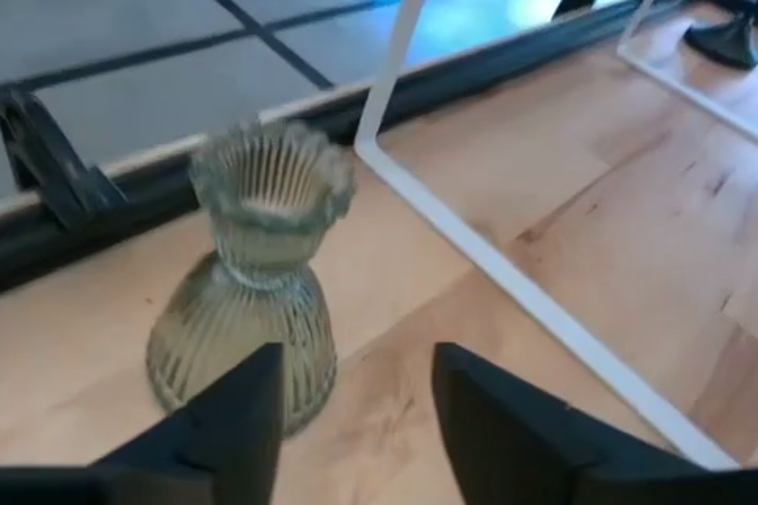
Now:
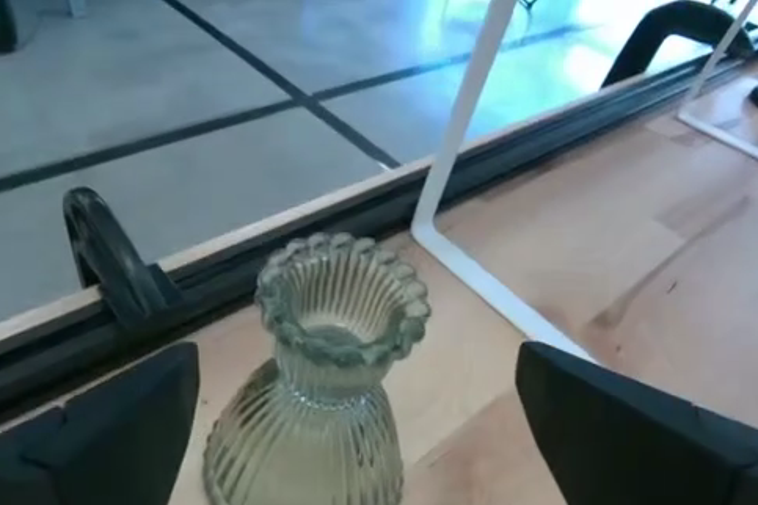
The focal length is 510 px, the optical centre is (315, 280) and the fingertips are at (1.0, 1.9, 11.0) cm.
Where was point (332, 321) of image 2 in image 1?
[265, 200]
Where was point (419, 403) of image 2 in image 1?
[354, 306]
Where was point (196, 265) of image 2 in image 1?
[139, 171]
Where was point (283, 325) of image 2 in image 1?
[215, 195]
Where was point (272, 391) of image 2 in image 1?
[210, 277]
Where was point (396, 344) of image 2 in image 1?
[322, 215]
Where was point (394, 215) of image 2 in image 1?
[337, 132]
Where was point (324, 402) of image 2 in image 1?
[258, 280]
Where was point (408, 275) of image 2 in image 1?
[336, 158]
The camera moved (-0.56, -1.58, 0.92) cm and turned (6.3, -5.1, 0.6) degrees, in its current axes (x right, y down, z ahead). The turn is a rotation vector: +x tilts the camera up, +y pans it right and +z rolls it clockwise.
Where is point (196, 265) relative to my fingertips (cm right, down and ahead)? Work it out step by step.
In image 1: (139, 171)
Lens distortion: small
Without the rotation = (139, 171) rotated by (-6.3, 5.1, -0.6) degrees = (190, 232)
Shift in y = 232 - 265 = -33 px
Pixels from centre = 232 - 280 = -48 px
Depth = (focal length * move down - pixels from centre * move ahead) / shift = (510 * (-1.58) - (-48) * 0.92) / (-33) = (-805.8 - (-44.16)) / (-33) = -761.64 / (-33) = 23.1 cm
Right of the camera = (x - centre x) * depth / focal length = (196 - 315) * 23.1 / 510 = -5.4 cm
Down from the camera = (y - centre y) * depth / focal length = (265 - 280) * 23.1 / 510 = -0.7 cm
From the fingertips = (right, down, depth) - fingertips = (-5.4, -0.7, 23.1) - (1.0, 1.9, 11.0) = (-6.4, -2.6, 12.1) cm
Between the fingers? no
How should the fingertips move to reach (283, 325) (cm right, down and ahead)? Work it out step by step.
In image 1: (215, 195)
Lens distortion: small
Without the rotation = (215, 195) rotated by (-6.3, 5.1, -0.6) degrees = (262, 253)
Shift in y = 253 - 325 = -72 px
Pixels from centre = 253 - 280 = -27 px
Depth = (focal length * move down - pixels from centre * move ahead) / shift = (510 * (-1.58) - (-27) * 0.92) / (-72) = (-805.8 - (-24.84)) / (-72) = -780.96 / (-72) = 10.8 cm
Right of the camera = (x - centre x) * depth / focal length = (283 - 315) * 10.8 / 510 = -0.7 cm
Down from the camera = (y - centre y) * depth / focal length = (325 - 280) * 10.8 / 510 = 1.0 cm
From the fingertips = (right, down, depth) - fingertips = (-0.7, 1.0, 10.8) - (1.0, 1.9, 11.0) = (-1.7, -0.9, -0.2) cm
Between the fingers? yes
